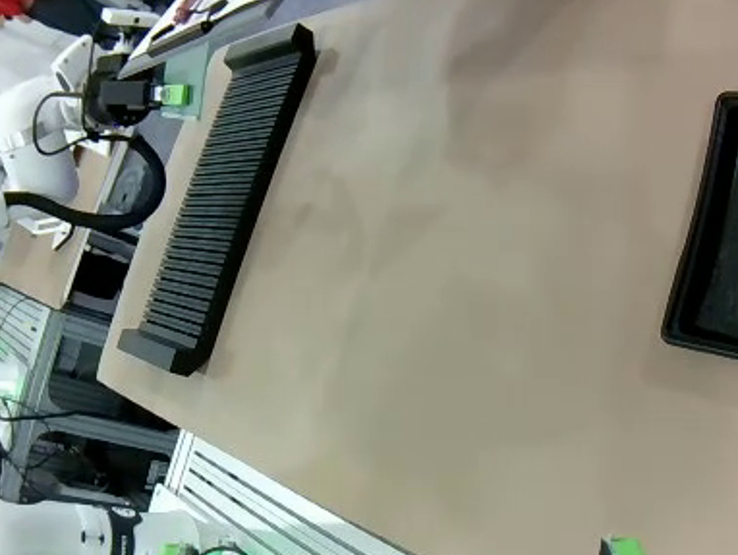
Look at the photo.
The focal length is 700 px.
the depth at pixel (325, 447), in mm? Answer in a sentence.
Pixel (325, 447) sits 650mm from the camera.
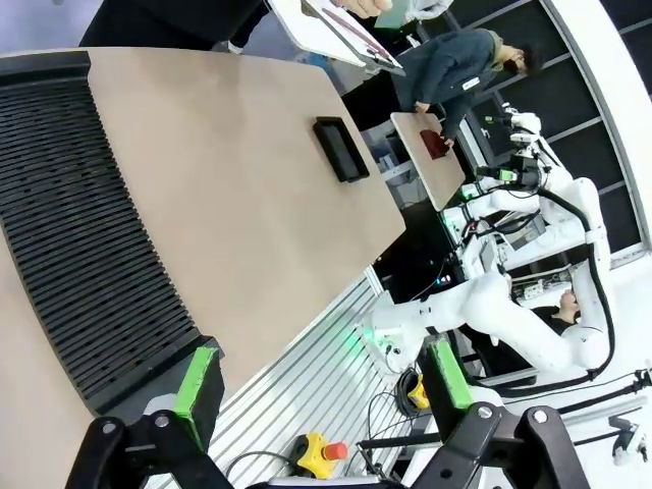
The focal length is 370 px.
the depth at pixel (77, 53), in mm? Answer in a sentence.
Pixel (77, 53) sits 391mm from the camera.
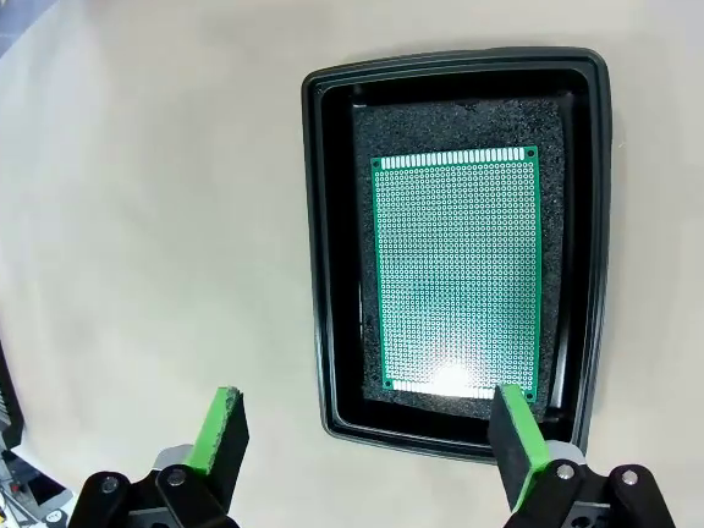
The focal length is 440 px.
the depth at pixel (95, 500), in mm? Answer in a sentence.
Pixel (95, 500) sits 79mm from the camera.
